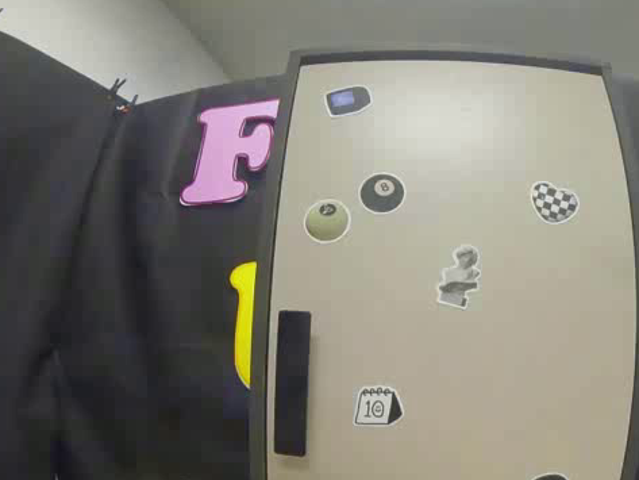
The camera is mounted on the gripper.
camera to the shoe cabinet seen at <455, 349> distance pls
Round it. 35 cm
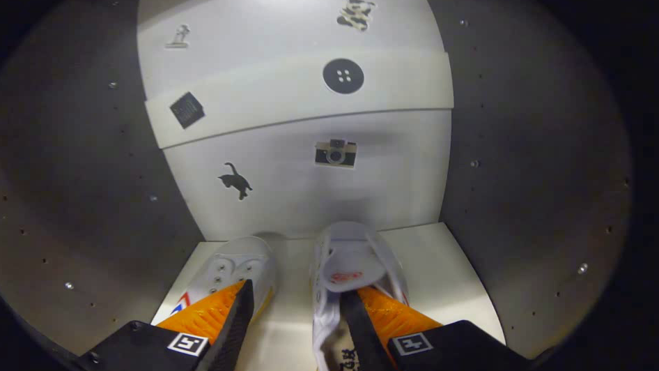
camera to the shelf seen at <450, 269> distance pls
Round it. 20 cm
